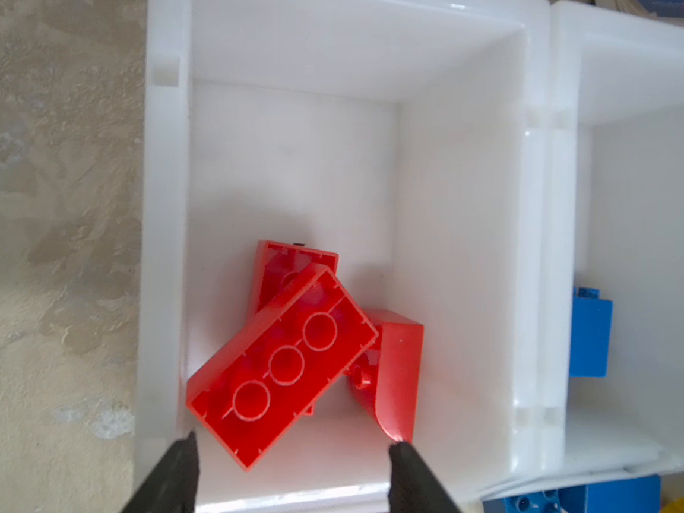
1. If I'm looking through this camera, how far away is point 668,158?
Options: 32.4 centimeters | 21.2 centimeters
21.2 centimeters
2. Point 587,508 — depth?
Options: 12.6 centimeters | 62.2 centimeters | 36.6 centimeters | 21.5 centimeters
21.5 centimeters
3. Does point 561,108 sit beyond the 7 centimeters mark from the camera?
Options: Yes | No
Yes
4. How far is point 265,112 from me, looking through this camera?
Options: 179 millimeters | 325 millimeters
179 millimeters
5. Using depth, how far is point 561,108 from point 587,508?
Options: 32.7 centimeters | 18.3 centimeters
18.3 centimeters
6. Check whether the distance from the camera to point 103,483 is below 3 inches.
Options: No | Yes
No
